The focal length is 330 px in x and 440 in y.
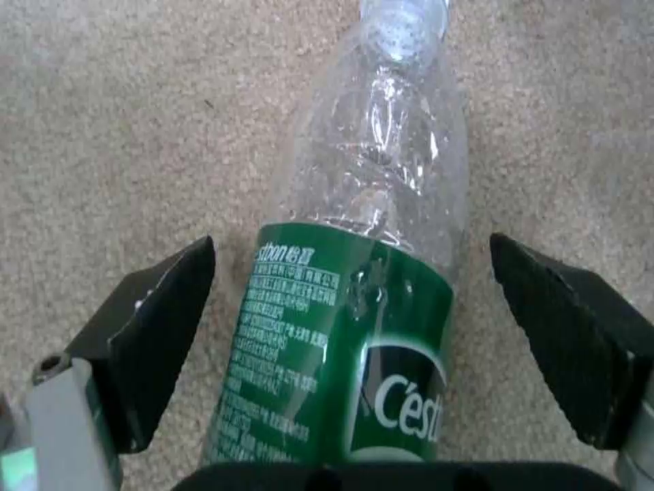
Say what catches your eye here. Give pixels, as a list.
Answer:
- clear plastic bottle (368, 225)

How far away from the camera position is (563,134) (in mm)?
137

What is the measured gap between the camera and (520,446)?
11.5 centimetres

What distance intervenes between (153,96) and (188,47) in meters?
0.02

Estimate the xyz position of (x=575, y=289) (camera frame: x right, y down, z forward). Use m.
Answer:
(0.062, 0.009, 0.083)

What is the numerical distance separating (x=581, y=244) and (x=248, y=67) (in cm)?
14.4

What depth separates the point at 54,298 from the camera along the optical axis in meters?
0.12

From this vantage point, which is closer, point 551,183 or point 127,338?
point 127,338

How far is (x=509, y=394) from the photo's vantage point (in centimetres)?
11.8

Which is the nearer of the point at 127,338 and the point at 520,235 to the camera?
the point at 127,338

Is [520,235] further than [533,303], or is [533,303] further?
[520,235]

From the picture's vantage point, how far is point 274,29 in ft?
0.47

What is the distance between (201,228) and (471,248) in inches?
4.11

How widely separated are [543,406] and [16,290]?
19.5 cm

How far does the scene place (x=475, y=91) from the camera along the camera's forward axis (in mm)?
140

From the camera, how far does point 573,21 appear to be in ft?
0.48

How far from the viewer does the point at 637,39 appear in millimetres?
146

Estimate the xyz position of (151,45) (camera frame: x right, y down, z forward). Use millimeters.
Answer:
(-75, -63, 140)
